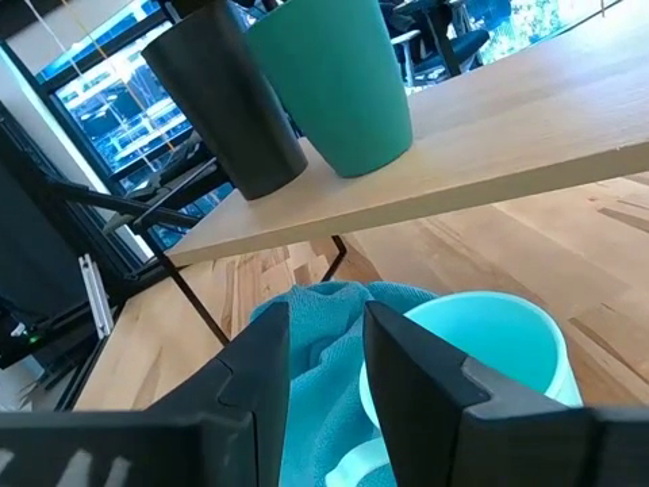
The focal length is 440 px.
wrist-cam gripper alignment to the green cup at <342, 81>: 1 in right / 2 in up
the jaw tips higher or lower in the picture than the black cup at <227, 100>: lower
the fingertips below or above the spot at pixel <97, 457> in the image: above
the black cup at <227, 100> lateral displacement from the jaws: 2 in left
